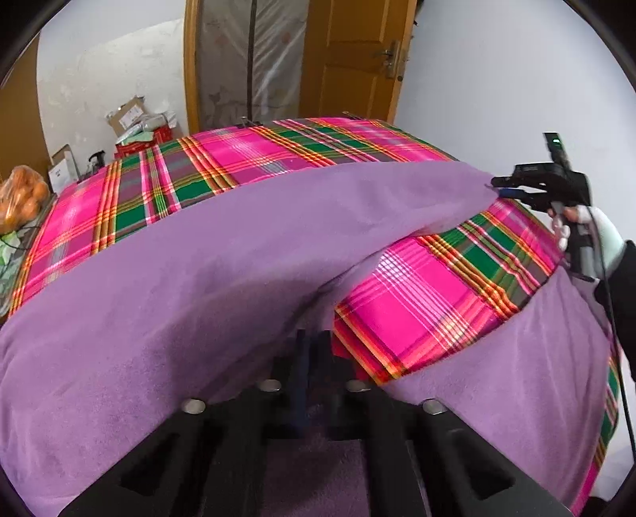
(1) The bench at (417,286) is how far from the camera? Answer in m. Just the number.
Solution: 0.169
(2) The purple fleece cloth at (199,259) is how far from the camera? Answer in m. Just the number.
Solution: 0.161
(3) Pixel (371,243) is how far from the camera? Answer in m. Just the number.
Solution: 0.182
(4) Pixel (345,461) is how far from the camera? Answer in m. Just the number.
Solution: 0.084
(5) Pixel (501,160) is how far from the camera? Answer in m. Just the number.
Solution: 0.693
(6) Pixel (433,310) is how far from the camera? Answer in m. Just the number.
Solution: 0.157
